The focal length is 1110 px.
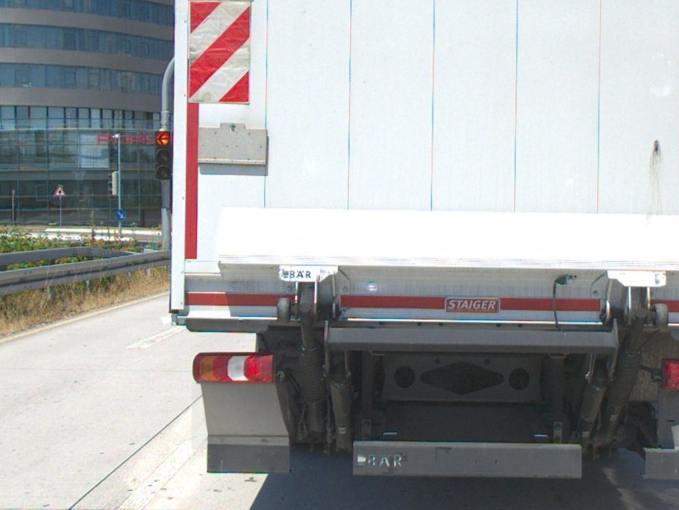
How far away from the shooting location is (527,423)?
521cm

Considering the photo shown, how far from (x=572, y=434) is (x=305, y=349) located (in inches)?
94.1

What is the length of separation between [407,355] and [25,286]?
12.0 metres

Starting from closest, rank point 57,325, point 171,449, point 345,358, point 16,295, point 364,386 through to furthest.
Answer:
point 364,386 < point 345,358 < point 171,449 < point 57,325 < point 16,295

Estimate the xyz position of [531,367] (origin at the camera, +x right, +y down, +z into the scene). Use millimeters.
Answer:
(1086, 606, 6231)

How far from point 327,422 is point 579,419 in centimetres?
117

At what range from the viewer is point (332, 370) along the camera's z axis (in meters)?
6.91

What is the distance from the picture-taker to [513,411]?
17.0ft

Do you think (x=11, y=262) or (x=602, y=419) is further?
(x=11, y=262)

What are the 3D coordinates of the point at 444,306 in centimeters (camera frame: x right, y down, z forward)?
(44, 20, 463)

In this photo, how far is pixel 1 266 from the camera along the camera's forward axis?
16.1 metres

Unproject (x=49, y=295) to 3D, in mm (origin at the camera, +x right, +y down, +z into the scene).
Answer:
(-4749, 621, 18588)

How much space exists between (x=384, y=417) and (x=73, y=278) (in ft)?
45.4

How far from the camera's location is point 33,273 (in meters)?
16.5

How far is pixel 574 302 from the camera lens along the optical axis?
462cm

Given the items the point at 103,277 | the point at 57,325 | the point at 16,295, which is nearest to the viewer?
the point at 57,325

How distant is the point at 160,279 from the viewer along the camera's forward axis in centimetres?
2411

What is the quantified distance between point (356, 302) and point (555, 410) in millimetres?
1143

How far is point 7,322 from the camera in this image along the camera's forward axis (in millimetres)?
15253

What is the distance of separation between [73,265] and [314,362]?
14.2 meters

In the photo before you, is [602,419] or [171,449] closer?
[602,419]

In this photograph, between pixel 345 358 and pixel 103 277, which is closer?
pixel 345 358

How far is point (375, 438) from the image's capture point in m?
5.12
